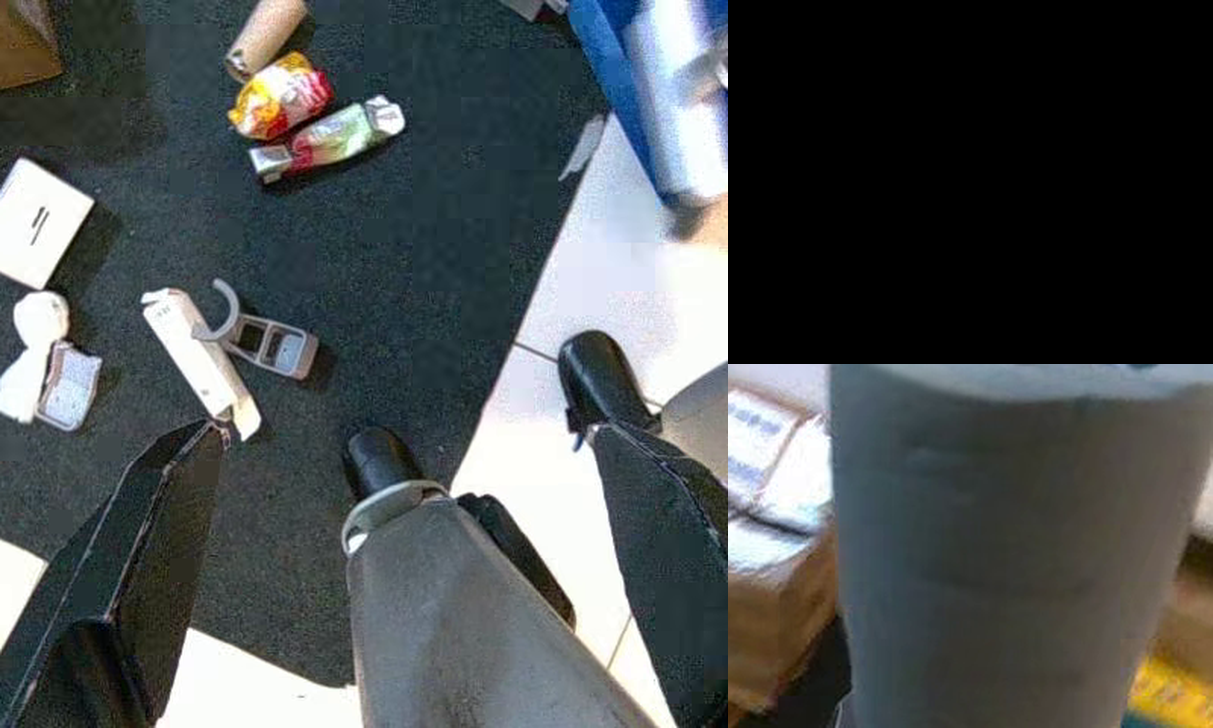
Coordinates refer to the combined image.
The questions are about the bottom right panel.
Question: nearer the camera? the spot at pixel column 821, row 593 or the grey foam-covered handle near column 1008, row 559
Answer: the grey foam-covered handle near column 1008, row 559

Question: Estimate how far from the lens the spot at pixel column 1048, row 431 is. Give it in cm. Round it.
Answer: 5 cm

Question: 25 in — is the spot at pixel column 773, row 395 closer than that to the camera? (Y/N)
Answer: N

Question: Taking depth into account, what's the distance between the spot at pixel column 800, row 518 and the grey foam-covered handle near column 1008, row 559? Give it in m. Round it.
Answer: 0.77 m

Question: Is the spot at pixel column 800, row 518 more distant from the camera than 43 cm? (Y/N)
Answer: Y

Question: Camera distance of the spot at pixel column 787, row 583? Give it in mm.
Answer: 699 mm

